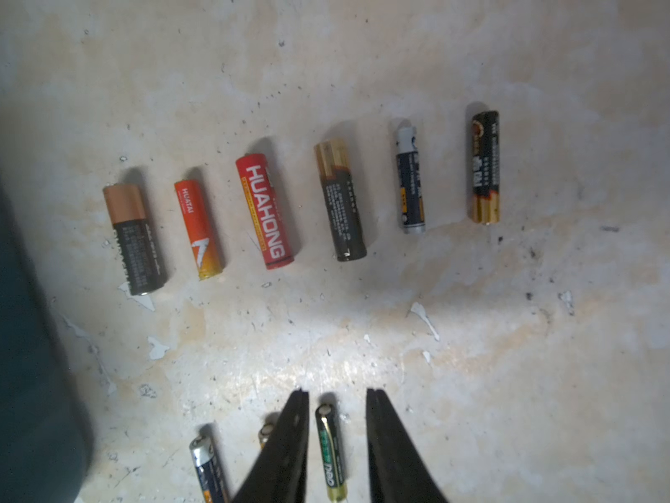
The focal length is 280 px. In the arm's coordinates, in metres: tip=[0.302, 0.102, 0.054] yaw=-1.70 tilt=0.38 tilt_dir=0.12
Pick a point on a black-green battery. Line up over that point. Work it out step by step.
Black-green battery: pixel (326, 411)
Spot straight below the gripper: (343, 349)
Offset right in the image ~ -0.007 m
Offset up in the image ~ -0.028 m
Image right, in the arm's axes = (cos(yaw), sin(yaw)) = (cos(-1.70), sin(-1.70)) = (-0.129, -0.992)
Image up, in the arm's axes = (-sin(yaw), cos(yaw)) = (0.992, -0.129)
Move = offset right * image right + offset up * image up = -0.007 * (-0.129, -0.992) + (-0.028) * (0.992, -0.129) = (-0.027, 0.011) m
Goal = tip + move = (0.302, 0.102) + (-0.027, 0.011) = (0.275, 0.113) m
Length of the move = sqrt((-0.027)**2 + 0.011**2) = 0.029 m
Already lined up (within 0.02 m)? 0.029 >= 0.02, so no
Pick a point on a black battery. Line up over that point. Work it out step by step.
Black battery: pixel (331, 151)
Spot straight below the gripper: (343, 349)
Offset right in the image ~ -0.005 m
Offset up in the image ~ 0.086 m
Image right, in the arm's axes = (cos(yaw), sin(yaw)) = (cos(-1.70), sin(-1.70)) = (-0.129, -0.992)
Image up, in the arm's axes = (-sin(yaw), cos(yaw)) = (0.992, -0.129)
Move = offset right * image right + offset up * image up = -0.005 * (-0.129, -0.992) + 0.086 * (0.992, -0.129) = (0.086, -0.006) m
Goal = tip + move = (0.302, 0.102) + (0.086, -0.006) = (0.388, 0.096) m
Length of the move = sqrt(0.086**2 + (-0.006)**2) = 0.086 m
Already lined up (within 0.02 m)? 0.086 >= 0.02, so no
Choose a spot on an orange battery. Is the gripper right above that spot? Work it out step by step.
Orange battery: pixel (189, 193)
Spot straight below the gripper: (343, 349)
Offset right in the image ~ -0.070 m
Offset up in the image ~ 0.070 m
Image right, in the arm's axes = (cos(yaw), sin(yaw)) = (cos(-1.70), sin(-1.70)) = (-0.129, -0.992)
Image up, in the arm's axes = (-sin(yaw), cos(yaw)) = (0.992, -0.129)
Move = offset right * image right + offset up * image up = -0.070 * (-0.129, -0.992) + 0.070 * (0.992, -0.129) = (0.078, 0.060) m
Goal = tip + move = (0.302, 0.102) + (0.078, 0.060) = (0.380, 0.162) m
Length of the move = sqrt(0.078**2 + 0.060**2) = 0.098 m
Lined up (within 0.02 m)? 0.098 >= 0.02, so no
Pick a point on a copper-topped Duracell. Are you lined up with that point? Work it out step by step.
Copper-topped Duracell: pixel (122, 194)
Spot straight below the gripper: (343, 349)
Offset right in the image ~ -0.100 m
Offset up in the image ~ 0.069 m
Image right, in the arm's axes = (cos(yaw), sin(yaw)) = (cos(-1.70), sin(-1.70)) = (-0.129, -0.992)
Image up, in the arm's axes = (-sin(yaw), cos(yaw)) = (0.992, -0.129)
Move = offset right * image right + offset up * image up = -0.100 * (-0.129, -0.992) + 0.069 * (0.992, -0.129) = (0.081, 0.090) m
Goal = tip + move = (0.302, 0.102) + (0.081, 0.090) = (0.383, 0.192) m
Length of the move = sqrt(0.081**2 + 0.090**2) = 0.121 m
Lined up (within 0.02 m)? 0.121 >= 0.02, so no
